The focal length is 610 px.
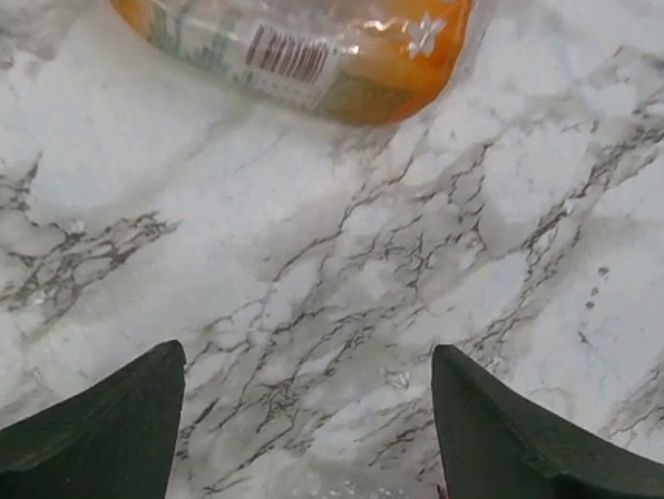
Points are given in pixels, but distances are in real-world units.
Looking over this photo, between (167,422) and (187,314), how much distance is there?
11.2 cm

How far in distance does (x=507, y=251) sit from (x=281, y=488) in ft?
0.491

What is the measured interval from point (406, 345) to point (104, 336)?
0.420ft

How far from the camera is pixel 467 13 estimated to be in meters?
0.216

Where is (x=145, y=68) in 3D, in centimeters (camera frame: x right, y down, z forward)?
(-7.6, -7.4, 25.2)

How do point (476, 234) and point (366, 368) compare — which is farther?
point (476, 234)

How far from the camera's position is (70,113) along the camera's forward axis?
0.241 meters

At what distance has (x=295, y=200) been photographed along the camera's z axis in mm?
262

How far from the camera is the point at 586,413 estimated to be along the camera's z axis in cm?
29.1

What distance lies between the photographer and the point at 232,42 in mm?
213

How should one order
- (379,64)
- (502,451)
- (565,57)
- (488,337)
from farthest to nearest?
(565,57)
(488,337)
(379,64)
(502,451)

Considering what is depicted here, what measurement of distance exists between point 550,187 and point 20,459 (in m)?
0.271

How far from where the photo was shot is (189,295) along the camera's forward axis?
9.70 inches

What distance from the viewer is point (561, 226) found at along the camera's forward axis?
0.297 metres

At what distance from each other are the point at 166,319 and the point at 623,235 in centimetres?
22.7

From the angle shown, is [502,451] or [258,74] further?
[258,74]

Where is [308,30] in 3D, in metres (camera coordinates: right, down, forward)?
(-0.008, -0.076, 0.214)

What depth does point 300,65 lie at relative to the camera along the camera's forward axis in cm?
21.8

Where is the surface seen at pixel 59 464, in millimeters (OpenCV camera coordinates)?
(-38, 30, 81)

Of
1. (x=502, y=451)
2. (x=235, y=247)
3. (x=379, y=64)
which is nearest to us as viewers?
(x=502, y=451)

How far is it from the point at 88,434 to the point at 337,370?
0.575ft

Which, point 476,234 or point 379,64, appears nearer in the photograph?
point 379,64

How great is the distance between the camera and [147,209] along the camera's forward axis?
0.246m
